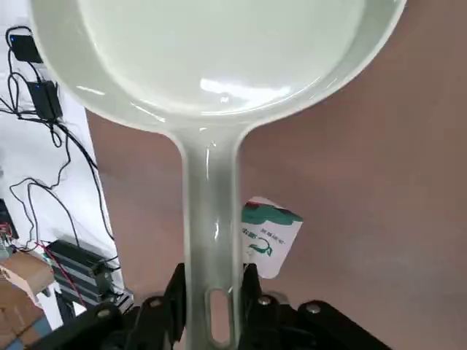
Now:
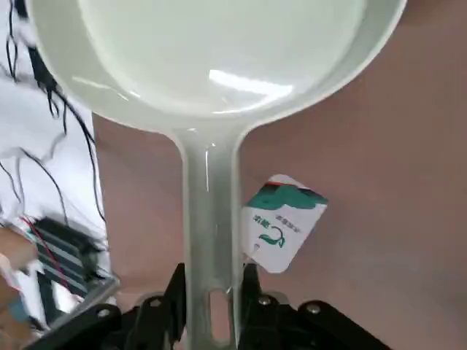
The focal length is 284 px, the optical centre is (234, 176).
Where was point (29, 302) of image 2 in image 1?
[50, 320]
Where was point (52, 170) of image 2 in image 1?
[60, 195]
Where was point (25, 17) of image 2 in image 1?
[22, 57]
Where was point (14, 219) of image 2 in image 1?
[30, 244]
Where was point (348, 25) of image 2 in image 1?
[294, 67]
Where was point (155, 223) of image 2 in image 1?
[161, 239]
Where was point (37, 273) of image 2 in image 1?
[56, 293]
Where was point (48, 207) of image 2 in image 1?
[60, 230]
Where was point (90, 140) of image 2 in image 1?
[92, 164]
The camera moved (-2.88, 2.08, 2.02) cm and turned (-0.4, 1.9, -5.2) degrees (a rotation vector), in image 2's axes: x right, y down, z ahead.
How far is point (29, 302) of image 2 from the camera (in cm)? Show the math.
Same point in image 1: (50, 320)
Lens distortion: small
Without the rotation = (50, 320) rotated by (0.4, -1.9, 5.2) degrees = (24, 303)
Disparity in x = 24 - 29 = -5 px, too small to triangulate
Estimated depth ~ 128.7 cm
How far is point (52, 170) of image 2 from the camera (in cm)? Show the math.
Same point in image 1: (60, 195)
Lens distortion: small
Without the rotation = (60, 195) rotated by (0.4, -1.9, 5.2) degrees = (46, 177)
Disparity in y = 177 - 170 = 7 px, too small to triangulate
Estimated depth ~ 79.7 cm
